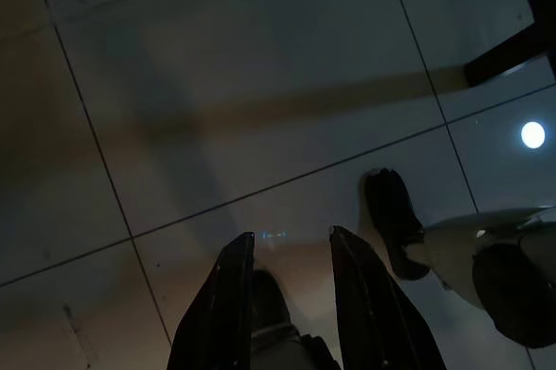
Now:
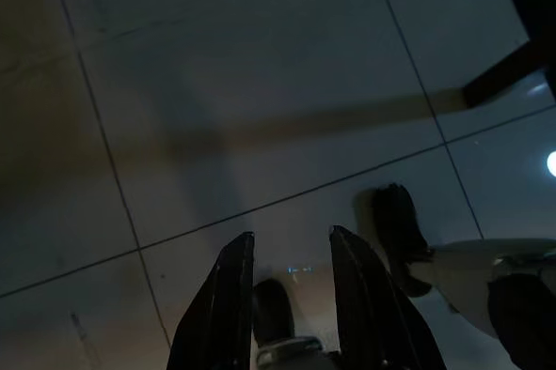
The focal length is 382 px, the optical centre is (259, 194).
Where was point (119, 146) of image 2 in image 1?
[106, 128]
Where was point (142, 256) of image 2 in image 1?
[135, 245]
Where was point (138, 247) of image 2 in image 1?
[131, 236]
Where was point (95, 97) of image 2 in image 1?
[76, 74]
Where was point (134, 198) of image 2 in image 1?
[124, 184]
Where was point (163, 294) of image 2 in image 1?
[159, 284]
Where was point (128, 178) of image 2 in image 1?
[117, 164]
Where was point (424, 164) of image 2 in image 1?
[425, 145]
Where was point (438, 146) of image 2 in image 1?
[439, 127]
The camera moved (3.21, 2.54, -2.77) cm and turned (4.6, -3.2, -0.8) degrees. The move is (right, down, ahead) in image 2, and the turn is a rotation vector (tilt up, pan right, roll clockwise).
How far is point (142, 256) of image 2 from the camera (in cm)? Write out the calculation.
Same point in image 1: (135, 245)
Lens distortion: small
With the camera's turn undone = (135, 245) rotated by (-4.6, 3.2, 0.8) degrees = (156, 274)
Disparity in y = 274 − 256 = 18 px
Pixels from centre = 274 − 194 = 80 px
Depth = (focal length × move down − pixels from centre × move ahead) ÷ disparity = (382 × 2.54 − 80 × (-2.77)) ÷ 18 = (970.28 − (-221.6)) ÷ 18 = 1191.88 ÷ 18 = 66.2 cm
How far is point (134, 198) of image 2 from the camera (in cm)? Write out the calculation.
Same point in image 1: (124, 184)
Lens distortion: small
With the camera's turn undone = (124, 184) rotated by (-4.6, 3.2, 0.8) degrees = (147, 213)
Disparity in y = 213 − 198 = 15 px
Pixels from centre = 213 − 194 = 19 px
Depth = (focal length × move down − pixels from centre × move ahead) ÷ disparity = (382 × 2.54 − 19 × (-2.77)) ÷ 15 = (970.28 − (-52.63)) ÷ 15 = 1022.91 ÷ 15 = 68.2 cm
